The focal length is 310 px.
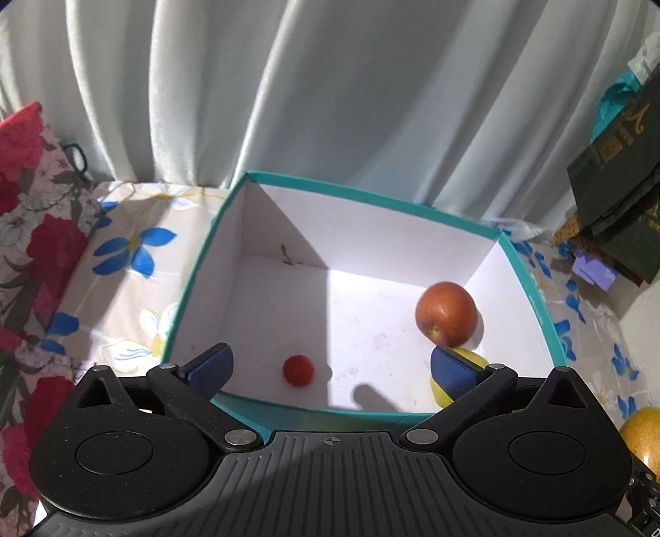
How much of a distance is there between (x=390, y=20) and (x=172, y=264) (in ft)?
1.28

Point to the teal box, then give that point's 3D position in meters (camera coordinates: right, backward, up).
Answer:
[198, 289], at (-0.086, -0.188, -0.011)

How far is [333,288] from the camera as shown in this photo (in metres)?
0.34

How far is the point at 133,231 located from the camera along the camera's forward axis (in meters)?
0.33

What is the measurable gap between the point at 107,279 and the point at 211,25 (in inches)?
12.08

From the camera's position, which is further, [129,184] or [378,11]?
[129,184]

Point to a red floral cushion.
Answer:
(32, 247)

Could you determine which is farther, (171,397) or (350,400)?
(350,400)

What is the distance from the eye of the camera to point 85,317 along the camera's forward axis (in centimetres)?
23.6

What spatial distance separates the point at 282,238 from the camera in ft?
1.08

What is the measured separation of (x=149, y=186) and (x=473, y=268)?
46.4 cm

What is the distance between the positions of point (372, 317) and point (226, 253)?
164 mm

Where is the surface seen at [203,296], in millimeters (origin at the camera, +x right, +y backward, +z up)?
(-89, -205, -17)

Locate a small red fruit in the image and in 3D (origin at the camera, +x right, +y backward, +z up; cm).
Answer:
(298, 370), at (-2.7, -25.5, -8.3)

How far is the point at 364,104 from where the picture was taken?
0.38 metres

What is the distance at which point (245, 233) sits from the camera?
0.32 metres

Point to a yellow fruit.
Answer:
(474, 357)

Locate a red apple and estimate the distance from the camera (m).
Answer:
(446, 312), 0.275 m

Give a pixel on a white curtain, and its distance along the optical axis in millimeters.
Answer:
(330, 103), 363 millimeters

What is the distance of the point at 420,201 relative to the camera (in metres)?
0.53

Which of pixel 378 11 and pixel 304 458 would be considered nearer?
pixel 304 458

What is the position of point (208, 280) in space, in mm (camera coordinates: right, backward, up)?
(-89, -215, -6)

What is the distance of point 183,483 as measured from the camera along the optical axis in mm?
43
